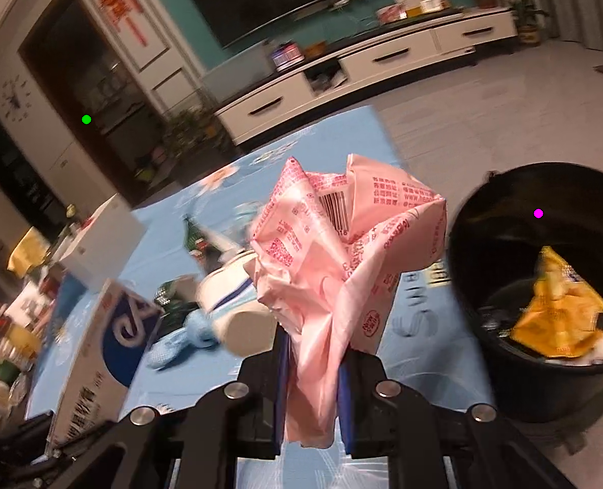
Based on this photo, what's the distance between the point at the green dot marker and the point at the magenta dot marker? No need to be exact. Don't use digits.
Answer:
Three thousand four hundred three millimetres.
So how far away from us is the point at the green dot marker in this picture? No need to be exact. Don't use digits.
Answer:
Two thousand three hundred seventy-three millimetres.
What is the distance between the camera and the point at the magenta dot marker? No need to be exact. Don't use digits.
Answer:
Two hundred sixty-three millimetres.
